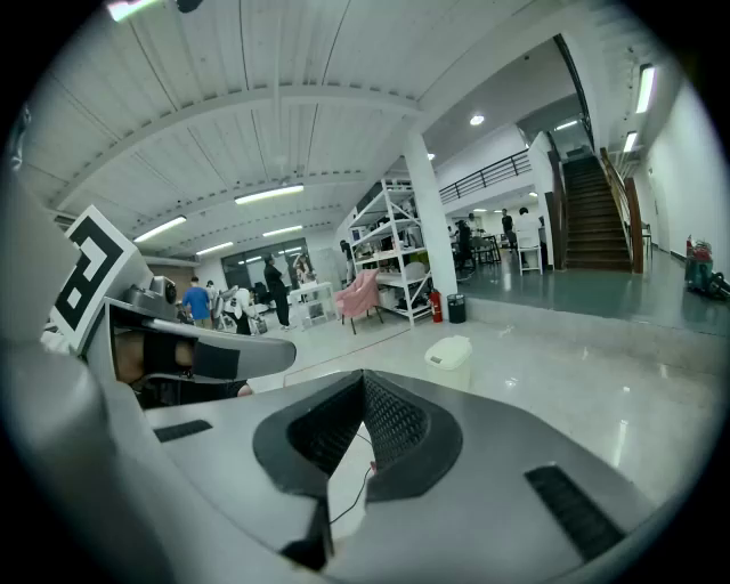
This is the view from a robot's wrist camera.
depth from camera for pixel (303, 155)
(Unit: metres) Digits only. 2.16
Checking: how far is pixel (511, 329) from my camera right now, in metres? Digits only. 1.45
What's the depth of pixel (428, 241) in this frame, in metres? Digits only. 2.16
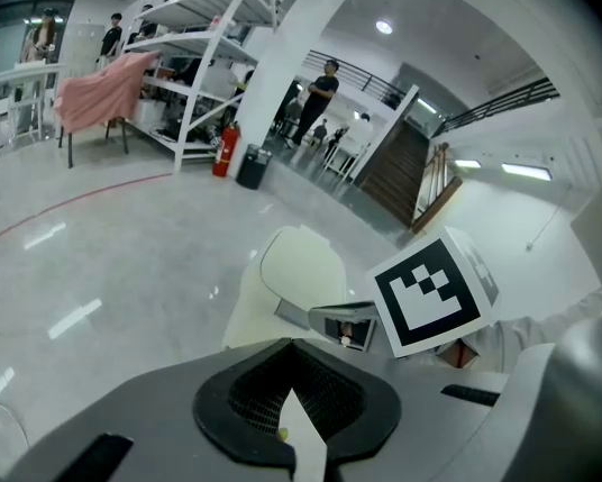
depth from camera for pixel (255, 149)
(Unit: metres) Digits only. 1.30
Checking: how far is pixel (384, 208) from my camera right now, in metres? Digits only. 2.77
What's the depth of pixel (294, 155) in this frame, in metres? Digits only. 2.14
